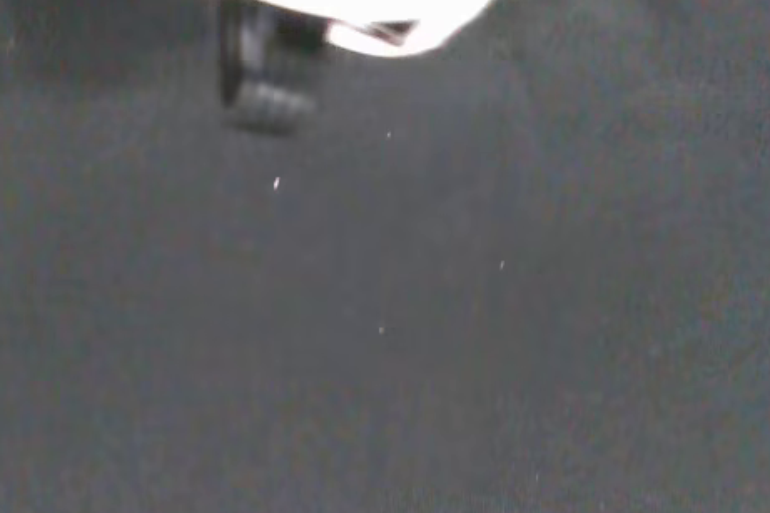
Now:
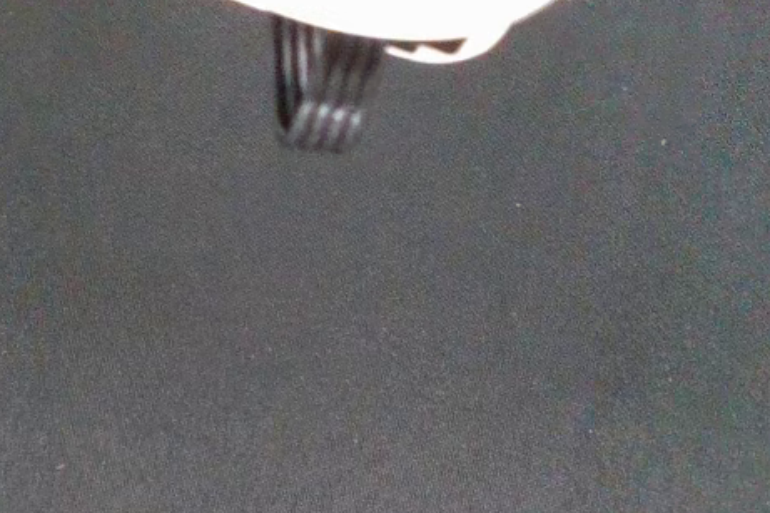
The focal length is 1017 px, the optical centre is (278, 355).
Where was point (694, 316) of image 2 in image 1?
[558, 413]
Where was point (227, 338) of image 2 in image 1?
[135, 471]
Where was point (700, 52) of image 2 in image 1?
[531, 179]
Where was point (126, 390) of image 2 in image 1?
out of view
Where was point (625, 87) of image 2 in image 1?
[469, 215]
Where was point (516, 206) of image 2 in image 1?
[386, 327]
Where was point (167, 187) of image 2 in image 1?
[72, 339]
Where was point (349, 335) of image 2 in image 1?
[247, 458]
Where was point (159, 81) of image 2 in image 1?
[59, 246]
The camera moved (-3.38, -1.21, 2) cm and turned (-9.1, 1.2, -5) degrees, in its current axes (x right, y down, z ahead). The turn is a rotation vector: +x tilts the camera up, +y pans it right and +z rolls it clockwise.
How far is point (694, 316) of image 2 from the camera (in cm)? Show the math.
Match in image 1: (558, 413)
Lens distortion: small
With the camera's turn undone = (558, 413) rotated by (9.1, -1.2, 5) degrees = (537, 275)
Parallax in x = 537 − 694 = -157 px
Pixels from centre = 537 − 278 = 259 px
Depth = (focal length × move right − pixels from centre × move ahead) ÷ parallax = (1017 × (-3.38) − 259 × 2) ÷ (-157) = (-3437.46 − 518) ÷ (-157) = -3955.46 ÷ (-157) = 25.2 cm
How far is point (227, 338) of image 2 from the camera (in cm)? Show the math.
Match in image 1: (135, 471)
Lens distortion: small
With the camera's turn undone = (135, 471) rotated by (9.1, -1.2, 5) degrees = (111, 295)
Parallax in x = 111 − 227 = -116 px
Pixels from centre = 111 − 278 = -167 px
Depth = (focal length × move right − pixels from centre × move ahead) ÷ parallax = (1017 × (-3.38) − (-167) × 2) ÷ (-116) = (-3437.46 − (-334)) ÷ (-116) = -3103.46 ÷ (-116) = 26.8 cm
